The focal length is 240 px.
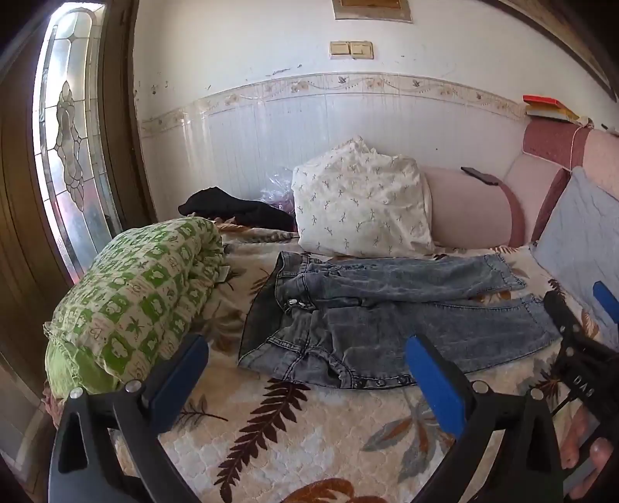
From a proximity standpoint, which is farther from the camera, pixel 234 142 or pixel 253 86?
pixel 234 142

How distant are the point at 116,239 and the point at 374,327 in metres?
0.65

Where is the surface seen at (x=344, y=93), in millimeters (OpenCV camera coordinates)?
(152, -673, 748)

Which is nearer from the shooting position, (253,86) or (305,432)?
(305,432)

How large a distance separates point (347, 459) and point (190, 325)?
367mm

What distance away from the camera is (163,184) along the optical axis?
3.459ft

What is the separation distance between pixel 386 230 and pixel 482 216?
38.0cm

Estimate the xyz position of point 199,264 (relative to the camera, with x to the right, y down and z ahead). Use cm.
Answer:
(-24.1, -0.4, 50.5)

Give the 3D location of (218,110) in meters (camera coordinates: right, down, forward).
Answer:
(-0.386, -0.689, 0.840)

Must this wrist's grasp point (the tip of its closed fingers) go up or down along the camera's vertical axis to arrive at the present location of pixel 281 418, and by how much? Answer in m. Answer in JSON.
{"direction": "down", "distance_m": 0.167}

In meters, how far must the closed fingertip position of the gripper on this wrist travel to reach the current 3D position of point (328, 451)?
0.22

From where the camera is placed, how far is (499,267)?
20.07 inches

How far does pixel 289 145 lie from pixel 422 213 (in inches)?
23.46

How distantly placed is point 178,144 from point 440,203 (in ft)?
3.78

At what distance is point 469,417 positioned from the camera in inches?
1.98

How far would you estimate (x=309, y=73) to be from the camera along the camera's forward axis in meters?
0.72

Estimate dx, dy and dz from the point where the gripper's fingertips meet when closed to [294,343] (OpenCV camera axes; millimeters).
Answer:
(-17, 86, 225)

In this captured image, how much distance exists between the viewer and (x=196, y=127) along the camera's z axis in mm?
887

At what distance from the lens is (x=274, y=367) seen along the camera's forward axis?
305 millimetres

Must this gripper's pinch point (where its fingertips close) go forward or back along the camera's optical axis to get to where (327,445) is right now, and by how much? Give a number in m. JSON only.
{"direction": "forward", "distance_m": 0.103}

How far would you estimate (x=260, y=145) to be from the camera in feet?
2.97

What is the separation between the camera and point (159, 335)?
0.961ft

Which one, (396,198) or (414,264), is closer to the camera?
(414,264)

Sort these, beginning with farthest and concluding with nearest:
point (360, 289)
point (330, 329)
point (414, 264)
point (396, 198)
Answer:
1. point (396, 198)
2. point (414, 264)
3. point (360, 289)
4. point (330, 329)

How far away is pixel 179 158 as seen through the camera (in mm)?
976

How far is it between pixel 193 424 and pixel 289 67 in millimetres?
1126

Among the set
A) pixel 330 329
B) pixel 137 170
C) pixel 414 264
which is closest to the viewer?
pixel 330 329
